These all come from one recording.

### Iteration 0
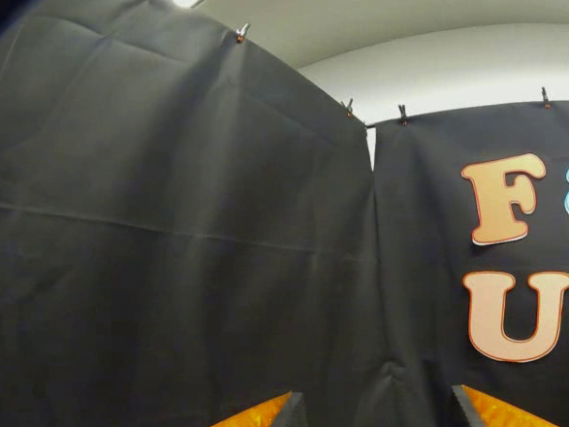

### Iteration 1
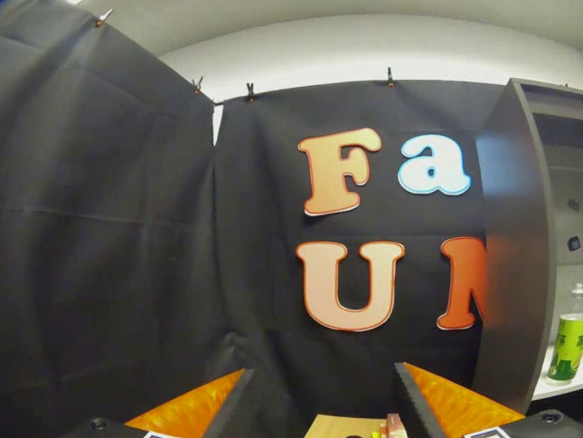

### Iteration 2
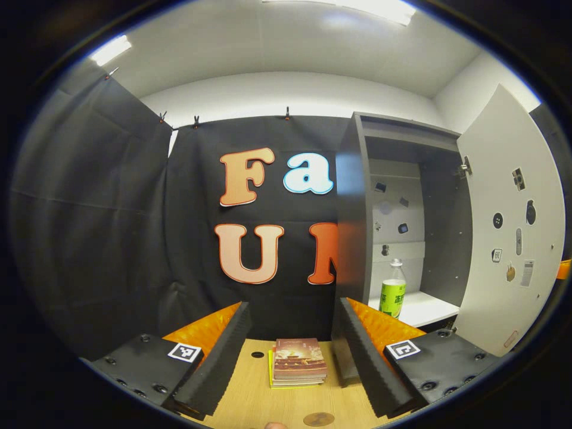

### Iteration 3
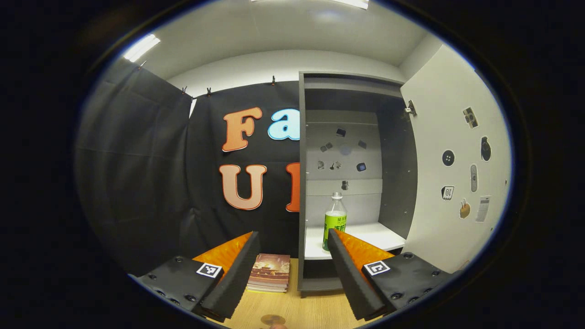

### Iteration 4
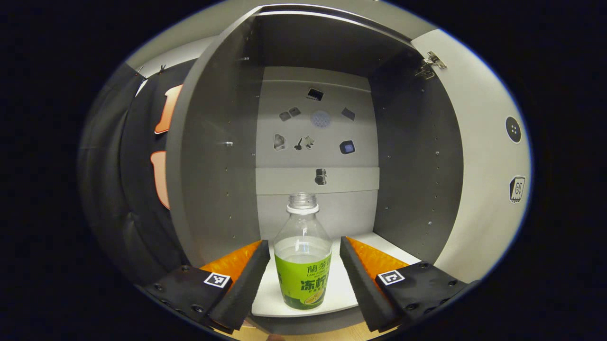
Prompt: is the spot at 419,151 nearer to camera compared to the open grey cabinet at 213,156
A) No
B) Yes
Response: A

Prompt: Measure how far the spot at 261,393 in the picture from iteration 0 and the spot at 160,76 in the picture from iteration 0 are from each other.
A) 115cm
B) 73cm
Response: B

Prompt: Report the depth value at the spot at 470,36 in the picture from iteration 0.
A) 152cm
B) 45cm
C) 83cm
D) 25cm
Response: A

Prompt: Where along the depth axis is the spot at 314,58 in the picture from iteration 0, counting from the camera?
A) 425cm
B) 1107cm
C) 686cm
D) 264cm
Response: D

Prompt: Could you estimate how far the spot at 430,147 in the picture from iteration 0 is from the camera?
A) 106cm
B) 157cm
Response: A

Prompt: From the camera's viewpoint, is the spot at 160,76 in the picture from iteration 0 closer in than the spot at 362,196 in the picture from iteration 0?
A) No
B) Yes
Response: B

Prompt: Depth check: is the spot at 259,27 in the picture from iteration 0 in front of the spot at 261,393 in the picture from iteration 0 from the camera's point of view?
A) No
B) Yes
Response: A

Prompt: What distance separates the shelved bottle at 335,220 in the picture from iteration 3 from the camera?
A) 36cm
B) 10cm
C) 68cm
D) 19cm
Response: A

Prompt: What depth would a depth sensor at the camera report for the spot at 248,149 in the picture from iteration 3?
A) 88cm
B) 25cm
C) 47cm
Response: A

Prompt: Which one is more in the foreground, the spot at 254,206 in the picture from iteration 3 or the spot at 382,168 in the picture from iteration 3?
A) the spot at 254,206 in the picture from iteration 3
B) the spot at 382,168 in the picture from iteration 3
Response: B

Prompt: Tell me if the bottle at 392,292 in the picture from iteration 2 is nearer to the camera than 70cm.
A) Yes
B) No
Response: A

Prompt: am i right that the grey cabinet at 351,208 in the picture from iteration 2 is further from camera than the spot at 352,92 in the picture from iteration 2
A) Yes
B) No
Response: B

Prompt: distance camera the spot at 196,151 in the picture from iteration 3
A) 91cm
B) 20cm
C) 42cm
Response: A

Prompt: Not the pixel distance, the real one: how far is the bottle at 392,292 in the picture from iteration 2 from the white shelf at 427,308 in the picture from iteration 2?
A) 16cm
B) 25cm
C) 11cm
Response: B

